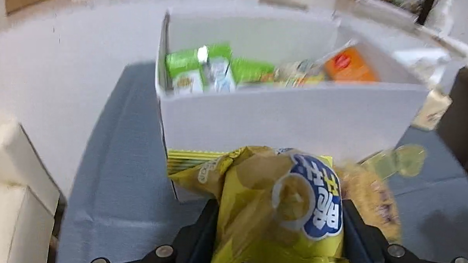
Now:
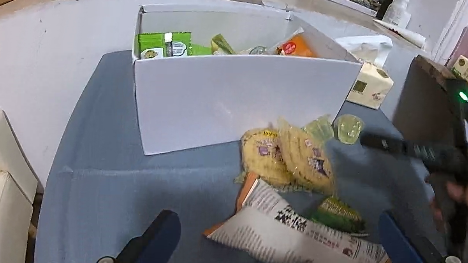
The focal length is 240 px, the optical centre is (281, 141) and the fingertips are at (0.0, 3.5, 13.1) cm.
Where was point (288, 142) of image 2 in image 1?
[356, 188]
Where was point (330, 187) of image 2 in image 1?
[399, 235]
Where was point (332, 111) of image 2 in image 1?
[394, 141]
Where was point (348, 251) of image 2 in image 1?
out of view
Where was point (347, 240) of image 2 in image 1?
out of view
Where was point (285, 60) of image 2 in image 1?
[349, 90]
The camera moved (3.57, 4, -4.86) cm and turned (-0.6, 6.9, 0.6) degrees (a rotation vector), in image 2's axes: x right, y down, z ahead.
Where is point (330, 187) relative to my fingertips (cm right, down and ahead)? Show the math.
In image 1: (399, 235)
Lens distortion: too large to triangulate
Depth ≈ 27.2 cm
Right of the camera ≈ 5.8 cm
Down from the camera ≈ 5.3 cm
From the fingertips = (right, down, depth) - fingertips = (5.8, 5.3, 27.2) - (0.0, 3.5, 13.1) = (5.8, 1.8, 14.1) cm
If I closed now, would that point be between the fingertips? no
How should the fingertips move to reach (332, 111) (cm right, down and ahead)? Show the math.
In image 1: (394, 141)
Lens distortion: too large to triangulate
Depth ≈ 35.7 cm
Right of the camera ≈ 7.7 cm
Down from the camera ≈ -4.6 cm
From the fingertips = (right, down, depth) - fingertips = (7.7, -4.6, 35.7) - (0.0, 3.5, 13.1) = (7.7, -8.1, 22.6) cm
If I closed now, would that point be between the fingertips? no
